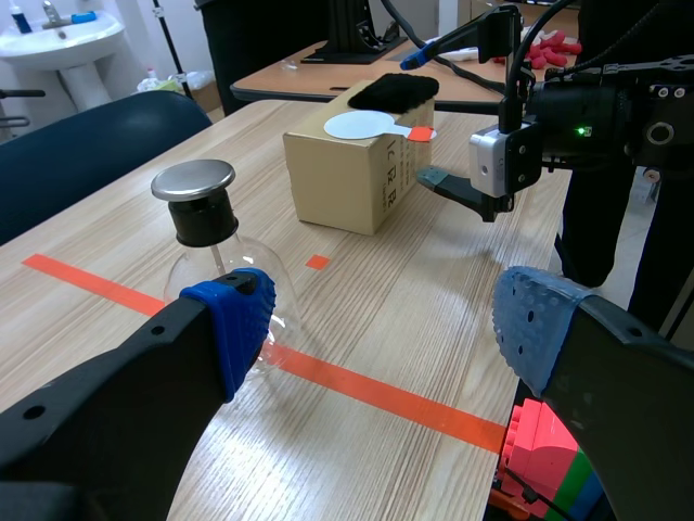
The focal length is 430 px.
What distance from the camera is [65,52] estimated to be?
1935mm

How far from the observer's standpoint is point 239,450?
0.280 metres

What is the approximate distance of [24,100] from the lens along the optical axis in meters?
2.028

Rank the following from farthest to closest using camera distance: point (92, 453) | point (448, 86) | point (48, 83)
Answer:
point (48, 83), point (448, 86), point (92, 453)

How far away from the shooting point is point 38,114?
2073mm

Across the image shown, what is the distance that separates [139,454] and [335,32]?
115.0 centimetres

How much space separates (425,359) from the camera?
323 millimetres

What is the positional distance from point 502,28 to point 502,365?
0.236 metres

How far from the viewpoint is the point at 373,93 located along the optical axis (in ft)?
1.523

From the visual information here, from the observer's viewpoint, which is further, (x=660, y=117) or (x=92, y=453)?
(x=660, y=117)

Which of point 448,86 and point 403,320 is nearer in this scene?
point 403,320

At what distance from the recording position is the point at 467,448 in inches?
10.52

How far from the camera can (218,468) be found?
27.2cm

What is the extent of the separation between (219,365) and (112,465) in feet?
0.116

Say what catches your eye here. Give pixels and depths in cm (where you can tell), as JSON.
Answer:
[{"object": "glass electroscope flask", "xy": [204, 219]}, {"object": "round metal cap", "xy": [193, 180], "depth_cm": 25.0}, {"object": "thin rod", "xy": [218, 258], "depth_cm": 27.3}]

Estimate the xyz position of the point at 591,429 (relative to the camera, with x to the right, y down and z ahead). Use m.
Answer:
(0.053, 0.035, 0.092)

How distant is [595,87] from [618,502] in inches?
11.66

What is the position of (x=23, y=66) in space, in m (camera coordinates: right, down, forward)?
(-1.454, -0.902, 1.875)
